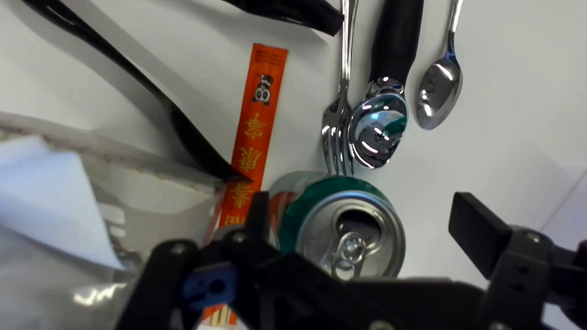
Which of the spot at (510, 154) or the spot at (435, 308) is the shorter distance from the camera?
That's the spot at (435, 308).
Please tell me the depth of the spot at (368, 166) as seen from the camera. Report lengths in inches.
About 10.8 inches from the camera.
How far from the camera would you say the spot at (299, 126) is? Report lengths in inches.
About 11.2 inches from the camera.
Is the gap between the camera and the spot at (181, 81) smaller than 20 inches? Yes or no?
Yes.
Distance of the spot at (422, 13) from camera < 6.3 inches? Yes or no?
No.
